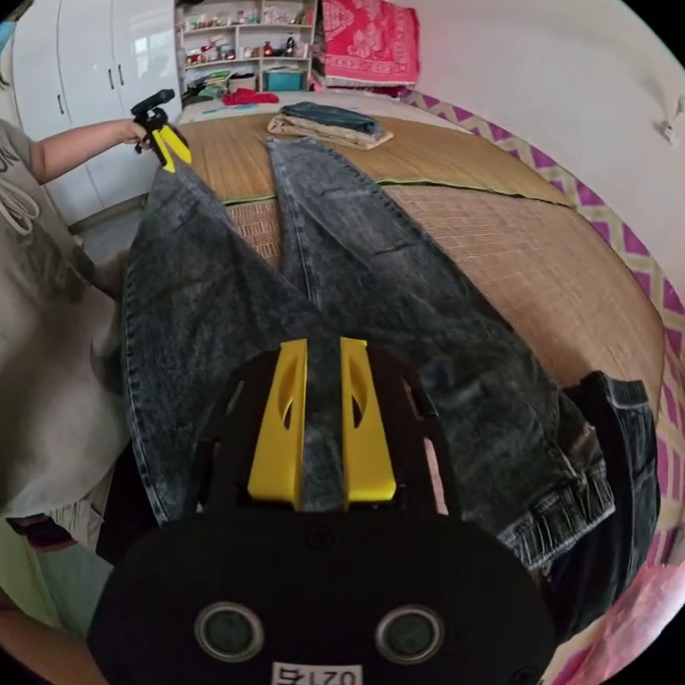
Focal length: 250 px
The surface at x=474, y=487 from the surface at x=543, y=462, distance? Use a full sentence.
The estimated distance from the surface at x=543, y=462 to the surface at x=474, y=487 is 117 mm.
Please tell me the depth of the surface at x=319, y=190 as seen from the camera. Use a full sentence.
Along the camera's viewing axis, the surface at x=319, y=190 is 537 mm out.
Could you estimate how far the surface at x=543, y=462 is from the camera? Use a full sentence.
The surface at x=543, y=462 sits 259 mm from the camera.
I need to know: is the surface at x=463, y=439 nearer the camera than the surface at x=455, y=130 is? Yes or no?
yes
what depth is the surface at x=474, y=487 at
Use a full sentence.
The surface at x=474, y=487 lies at roughly 250 mm from the camera.
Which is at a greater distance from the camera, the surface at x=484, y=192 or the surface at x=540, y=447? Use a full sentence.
Of the two, the surface at x=484, y=192 and the surface at x=540, y=447, the farther is the surface at x=484, y=192.
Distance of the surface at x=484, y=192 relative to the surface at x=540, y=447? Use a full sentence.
The vector from the surface at x=540, y=447 to the surface at x=484, y=192 has a length of 862 mm.
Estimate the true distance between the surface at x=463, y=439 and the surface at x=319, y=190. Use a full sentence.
As the crow flies, the surface at x=463, y=439 to the surface at x=319, y=190 is 576 mm.
